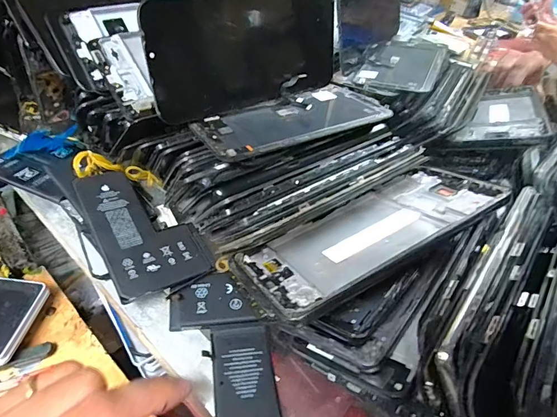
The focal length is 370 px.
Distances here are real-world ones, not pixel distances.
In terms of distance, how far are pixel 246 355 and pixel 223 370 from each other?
0.61 inches

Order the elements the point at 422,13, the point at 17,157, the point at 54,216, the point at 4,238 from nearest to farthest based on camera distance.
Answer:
1. the point at 54,216
2. the point at 17,157
3. the point at 4,238
4. the point at 422,13

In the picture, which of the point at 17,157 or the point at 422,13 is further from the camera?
the point at 422,13

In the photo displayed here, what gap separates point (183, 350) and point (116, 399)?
62mm

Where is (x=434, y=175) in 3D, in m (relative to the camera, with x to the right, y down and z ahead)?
(0.112, -0.024, 0.272)

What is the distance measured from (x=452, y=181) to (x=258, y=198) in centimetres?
13.6

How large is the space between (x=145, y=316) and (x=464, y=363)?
18.4cm

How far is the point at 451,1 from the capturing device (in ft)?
4.57

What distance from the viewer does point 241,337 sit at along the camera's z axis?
222 mm

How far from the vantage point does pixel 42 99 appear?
1.022 feet

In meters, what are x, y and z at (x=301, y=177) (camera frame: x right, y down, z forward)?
(0.015, -0.020, 0.245)

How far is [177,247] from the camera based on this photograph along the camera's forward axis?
0.827 feet

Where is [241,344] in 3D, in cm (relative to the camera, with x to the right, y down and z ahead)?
(-2.2, 8.0, 21.9)

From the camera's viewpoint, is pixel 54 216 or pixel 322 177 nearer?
pixel 322 177

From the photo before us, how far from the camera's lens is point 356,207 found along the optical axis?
10.37 inches

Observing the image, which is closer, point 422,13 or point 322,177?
point 322,177

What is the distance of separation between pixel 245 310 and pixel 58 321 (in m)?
0.33

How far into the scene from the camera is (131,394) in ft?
0.52

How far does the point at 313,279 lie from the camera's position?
0.21 meters

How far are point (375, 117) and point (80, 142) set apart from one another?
25.8cm

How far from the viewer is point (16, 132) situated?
1.057 ft

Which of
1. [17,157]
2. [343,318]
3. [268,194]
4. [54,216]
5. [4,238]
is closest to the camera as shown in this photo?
[343,318]

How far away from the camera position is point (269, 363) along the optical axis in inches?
8.37
